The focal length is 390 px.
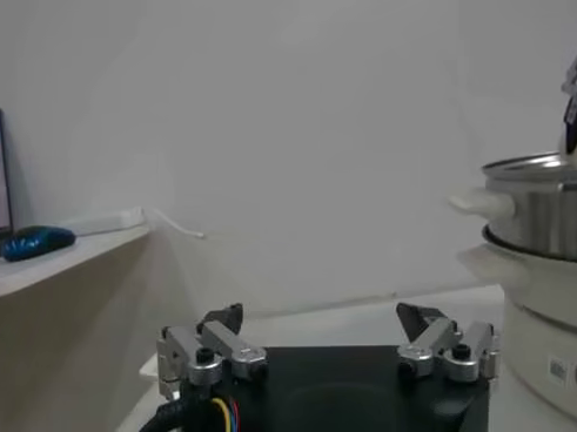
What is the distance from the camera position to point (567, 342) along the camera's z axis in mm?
312

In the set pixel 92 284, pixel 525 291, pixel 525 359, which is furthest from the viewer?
pixel 92 284

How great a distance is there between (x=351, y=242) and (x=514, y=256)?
358 mm

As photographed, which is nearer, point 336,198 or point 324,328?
point 324,328

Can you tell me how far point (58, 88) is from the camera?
0.69 meters

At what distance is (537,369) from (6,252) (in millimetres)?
604

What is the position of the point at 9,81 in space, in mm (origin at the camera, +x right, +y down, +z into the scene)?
(-493, -238, 696)

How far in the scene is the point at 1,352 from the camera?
78.8 cm

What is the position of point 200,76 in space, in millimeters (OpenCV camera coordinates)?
(-149, -236, 662)

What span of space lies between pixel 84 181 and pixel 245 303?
0.37 metres

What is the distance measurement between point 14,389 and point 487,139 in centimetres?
103.0

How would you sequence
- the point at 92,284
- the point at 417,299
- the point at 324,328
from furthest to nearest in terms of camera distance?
1. the point at 92,284
2. the point at 417,299
3. the point at 324,328

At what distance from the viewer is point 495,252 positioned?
36.0cm

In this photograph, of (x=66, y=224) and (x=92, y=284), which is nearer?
(x=66, y=224)

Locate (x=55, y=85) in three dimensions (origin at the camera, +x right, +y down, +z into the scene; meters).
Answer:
(-0.408, -0.230, 0.688)

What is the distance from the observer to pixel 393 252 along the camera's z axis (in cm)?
67.9

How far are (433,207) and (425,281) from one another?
134 millimetres

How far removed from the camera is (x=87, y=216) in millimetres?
714

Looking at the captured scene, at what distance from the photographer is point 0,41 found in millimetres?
687

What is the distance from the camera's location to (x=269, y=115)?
66.1cm

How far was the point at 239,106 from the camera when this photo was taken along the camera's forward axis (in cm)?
66.3

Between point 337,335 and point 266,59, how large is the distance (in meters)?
0.46
